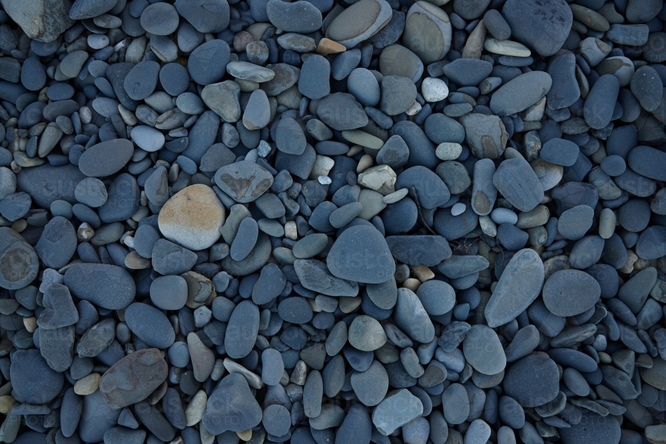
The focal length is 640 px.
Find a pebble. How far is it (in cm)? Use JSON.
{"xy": [515, 287], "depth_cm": 55.8}
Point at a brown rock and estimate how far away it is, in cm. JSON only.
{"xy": [133, 378], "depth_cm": 52.7}
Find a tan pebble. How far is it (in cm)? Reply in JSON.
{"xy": [192, 218], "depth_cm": 54.9}
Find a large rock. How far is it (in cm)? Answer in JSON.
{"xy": [361, 256], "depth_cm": 53.2}
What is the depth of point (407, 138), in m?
0.570
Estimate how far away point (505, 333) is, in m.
0.568
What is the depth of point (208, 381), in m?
0.549
